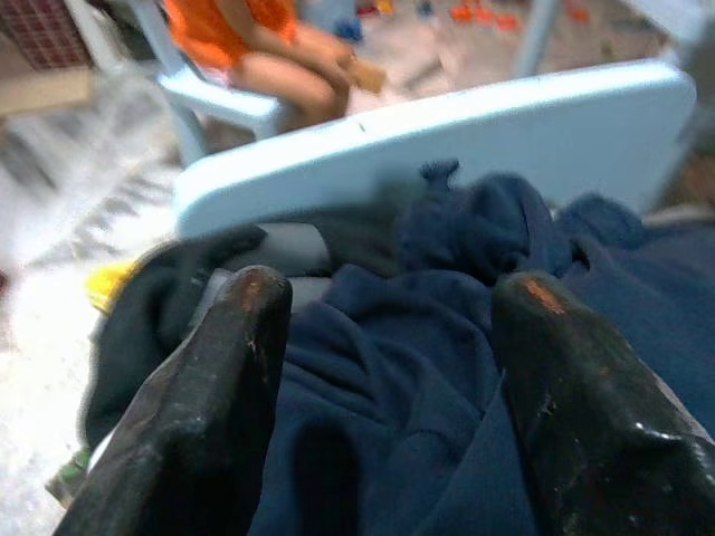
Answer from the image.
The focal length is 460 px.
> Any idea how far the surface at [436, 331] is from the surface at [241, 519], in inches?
The distance separating the surface at [436, 331] and the surface at [241, 519] is roughly 3.8in.
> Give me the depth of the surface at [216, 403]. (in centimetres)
Relative to the camera, the surface at [216, 403] sits at a depth of 6.0cm.
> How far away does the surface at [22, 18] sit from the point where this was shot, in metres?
From the viewpoint of this photo, the surface at [22, 18] is 1.249m away.
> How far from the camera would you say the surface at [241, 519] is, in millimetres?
The distance from the camera to the surface at [241, 519] is 69mm.
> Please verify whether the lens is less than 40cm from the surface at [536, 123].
yes
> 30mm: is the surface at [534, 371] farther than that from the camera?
yes
